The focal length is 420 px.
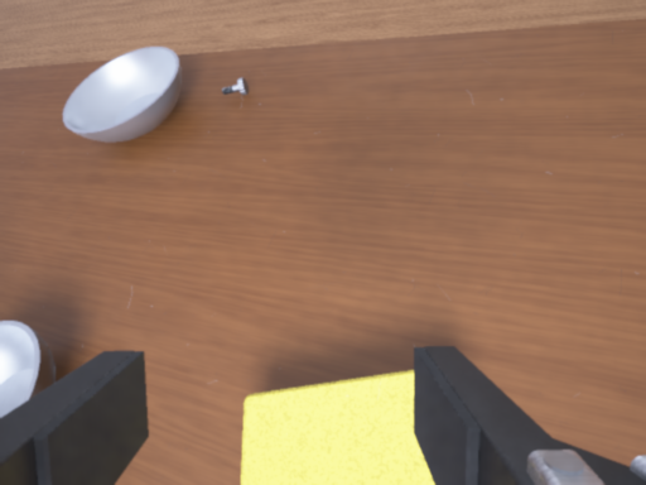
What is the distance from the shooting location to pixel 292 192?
11.74 inches

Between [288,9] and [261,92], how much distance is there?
234.4 centimetres

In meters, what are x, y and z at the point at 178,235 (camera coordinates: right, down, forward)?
(-0.105, -0.005, 0.306)

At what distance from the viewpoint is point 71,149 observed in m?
0.41

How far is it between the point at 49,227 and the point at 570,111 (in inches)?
15.90

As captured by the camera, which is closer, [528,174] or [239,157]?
[528,174]

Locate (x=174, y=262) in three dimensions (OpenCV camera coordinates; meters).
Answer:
(-0.103, 0.014, 0.293)

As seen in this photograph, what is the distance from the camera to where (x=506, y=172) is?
0.845 ft

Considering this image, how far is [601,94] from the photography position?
10.64 inches

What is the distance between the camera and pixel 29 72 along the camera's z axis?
0.55 meters

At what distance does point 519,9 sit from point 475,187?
1.99 metres

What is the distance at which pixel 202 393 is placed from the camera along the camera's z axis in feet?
0.77

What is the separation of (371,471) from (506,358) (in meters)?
0.08

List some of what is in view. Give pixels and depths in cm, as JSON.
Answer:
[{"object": "bolt", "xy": [237, 89], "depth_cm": 37.5}, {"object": "sponge", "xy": [334, 435], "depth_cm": 17.8}, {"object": "bowl", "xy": [125, 96], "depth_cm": 42.2}]

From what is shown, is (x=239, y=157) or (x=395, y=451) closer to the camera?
(x=395, y=451)

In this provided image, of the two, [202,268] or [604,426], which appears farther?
[202,268]

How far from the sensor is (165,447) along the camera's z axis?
222mm

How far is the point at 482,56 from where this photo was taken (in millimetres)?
321
